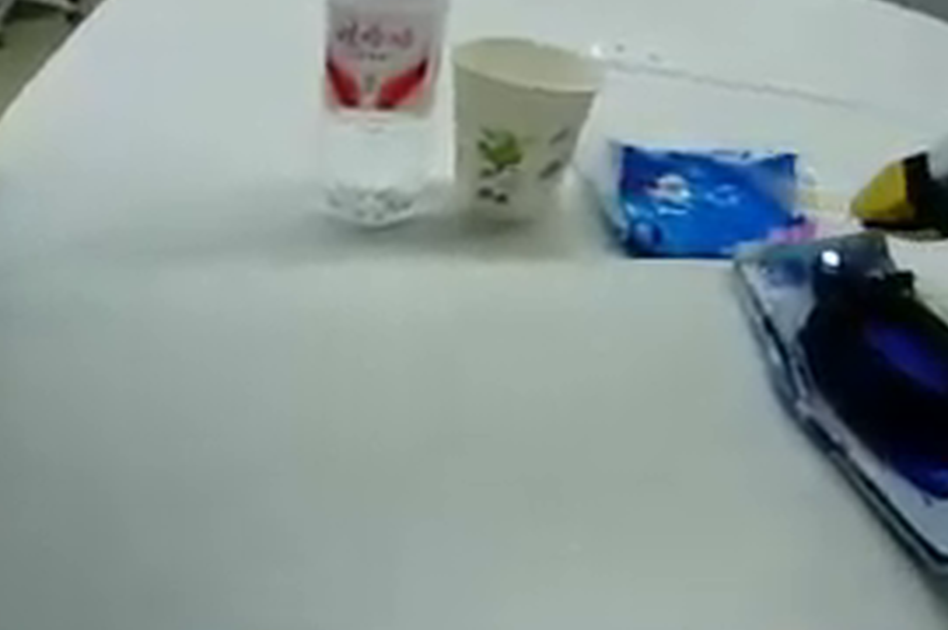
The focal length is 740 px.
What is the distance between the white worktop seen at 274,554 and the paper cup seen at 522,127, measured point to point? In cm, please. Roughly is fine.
Somewhere around 22 centimetres.
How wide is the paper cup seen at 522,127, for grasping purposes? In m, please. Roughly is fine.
It's about 0.06 metres across.
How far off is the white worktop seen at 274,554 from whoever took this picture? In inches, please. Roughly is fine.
That's 9 inches.
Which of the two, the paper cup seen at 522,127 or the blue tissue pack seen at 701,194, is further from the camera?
The blue tissue pack is the farther one.
